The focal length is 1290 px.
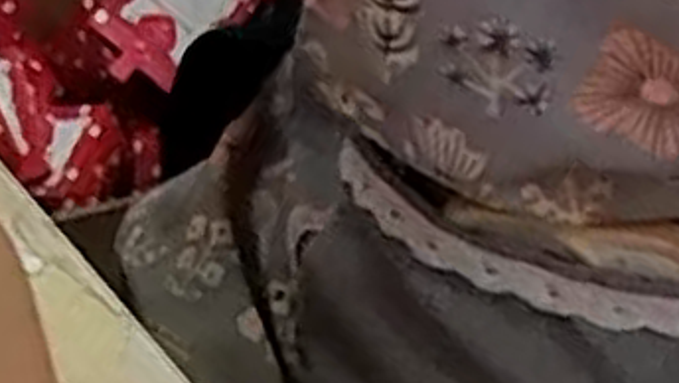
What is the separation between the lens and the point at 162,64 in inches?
42.37

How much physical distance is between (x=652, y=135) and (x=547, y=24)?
37 mm

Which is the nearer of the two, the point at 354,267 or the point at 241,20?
the point at 354,267

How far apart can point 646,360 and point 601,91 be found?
9.2 cm

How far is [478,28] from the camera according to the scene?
29.1 cm

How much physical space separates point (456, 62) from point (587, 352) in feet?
0.332

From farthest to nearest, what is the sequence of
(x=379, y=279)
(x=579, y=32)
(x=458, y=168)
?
(x=379, y=279) → (x=458, y=168) → (x=579, y=32)

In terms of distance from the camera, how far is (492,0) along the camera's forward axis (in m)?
0.285

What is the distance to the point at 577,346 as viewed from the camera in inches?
14.10

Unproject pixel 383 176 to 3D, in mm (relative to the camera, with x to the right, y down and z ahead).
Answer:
(13, -4, 385)

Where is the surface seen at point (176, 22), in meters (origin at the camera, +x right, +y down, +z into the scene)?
(-0.136, -0.142, 1.074)

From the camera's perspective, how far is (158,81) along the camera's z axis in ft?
3.534

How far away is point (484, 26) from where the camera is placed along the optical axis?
0.951ft

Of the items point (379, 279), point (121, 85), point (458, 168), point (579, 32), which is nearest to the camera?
point (579, 32)

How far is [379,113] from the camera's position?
1.107 feet

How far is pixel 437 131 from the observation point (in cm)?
32.0

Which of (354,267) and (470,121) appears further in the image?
(354,267)

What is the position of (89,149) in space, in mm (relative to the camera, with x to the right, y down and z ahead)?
(-207, -35, 1057)

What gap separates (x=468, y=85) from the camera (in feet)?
0.995

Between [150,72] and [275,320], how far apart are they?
0.678 meters

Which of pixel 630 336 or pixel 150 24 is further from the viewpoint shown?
pixel 150 24

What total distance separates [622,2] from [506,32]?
25 millimetres

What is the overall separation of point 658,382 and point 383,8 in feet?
0.431
